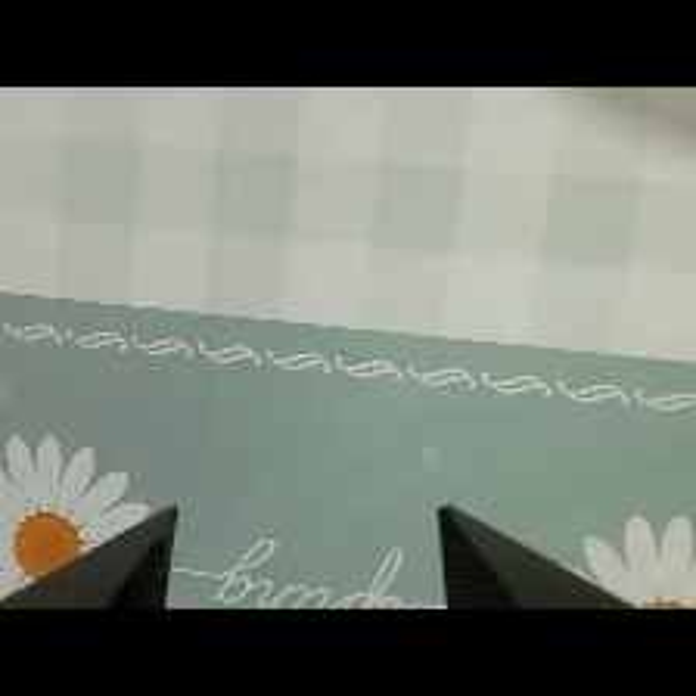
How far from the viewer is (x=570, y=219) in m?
0.339

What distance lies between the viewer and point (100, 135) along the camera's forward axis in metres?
0.365

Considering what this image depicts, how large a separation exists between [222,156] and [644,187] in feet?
0.664

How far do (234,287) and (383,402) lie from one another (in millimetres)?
96

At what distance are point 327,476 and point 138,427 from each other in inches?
4.13

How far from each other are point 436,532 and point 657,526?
10.6cm

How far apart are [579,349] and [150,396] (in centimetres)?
21.9

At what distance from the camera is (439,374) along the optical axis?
0.356 meters

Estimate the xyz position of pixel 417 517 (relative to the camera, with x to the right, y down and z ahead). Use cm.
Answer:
(5.9, 6.7, 36.6)

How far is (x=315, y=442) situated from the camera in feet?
1.211

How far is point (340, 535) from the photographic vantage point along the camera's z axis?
1.222ft

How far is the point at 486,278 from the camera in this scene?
34.7cm

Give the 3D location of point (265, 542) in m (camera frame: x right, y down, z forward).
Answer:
(-0.019, 0.083, 0.379)

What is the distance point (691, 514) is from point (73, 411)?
31.9 centimetres

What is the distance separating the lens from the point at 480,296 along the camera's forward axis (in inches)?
13.73

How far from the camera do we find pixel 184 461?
1.246 feet

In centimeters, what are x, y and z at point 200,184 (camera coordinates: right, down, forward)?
(-5.2, -10.2, 36.1)

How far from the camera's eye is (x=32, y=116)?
0.369 metres
